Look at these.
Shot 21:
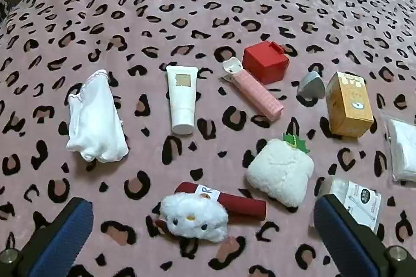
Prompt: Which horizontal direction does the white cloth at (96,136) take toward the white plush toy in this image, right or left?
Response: right

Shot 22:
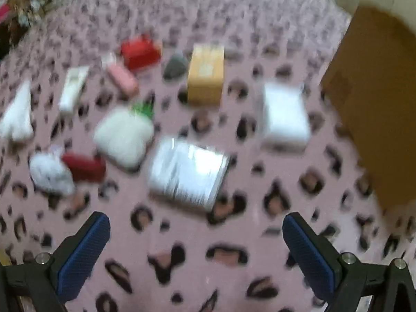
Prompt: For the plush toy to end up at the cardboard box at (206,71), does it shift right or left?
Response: right

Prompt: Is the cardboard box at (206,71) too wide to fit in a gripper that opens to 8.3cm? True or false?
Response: false

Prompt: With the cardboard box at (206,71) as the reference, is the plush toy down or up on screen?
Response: down

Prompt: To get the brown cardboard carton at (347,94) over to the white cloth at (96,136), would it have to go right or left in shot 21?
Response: left

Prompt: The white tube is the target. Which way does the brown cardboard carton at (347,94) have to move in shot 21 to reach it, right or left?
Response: left

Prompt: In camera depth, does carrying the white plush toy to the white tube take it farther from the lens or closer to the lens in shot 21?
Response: farther

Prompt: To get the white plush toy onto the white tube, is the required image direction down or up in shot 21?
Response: up

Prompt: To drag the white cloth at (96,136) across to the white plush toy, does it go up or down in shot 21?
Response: down

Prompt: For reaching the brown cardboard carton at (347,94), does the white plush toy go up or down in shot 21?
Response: up

